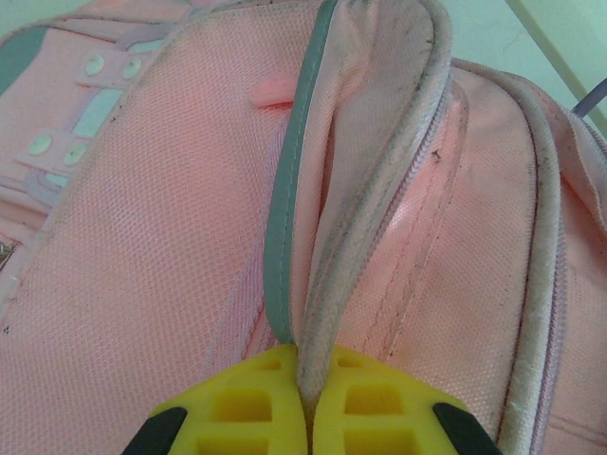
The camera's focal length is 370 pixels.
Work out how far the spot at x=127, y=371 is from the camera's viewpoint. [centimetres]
Looks like 12.5 cm.

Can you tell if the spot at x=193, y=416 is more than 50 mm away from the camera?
yes

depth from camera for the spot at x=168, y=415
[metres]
The spot at x=168, y=415 sits about 0.061 m away.

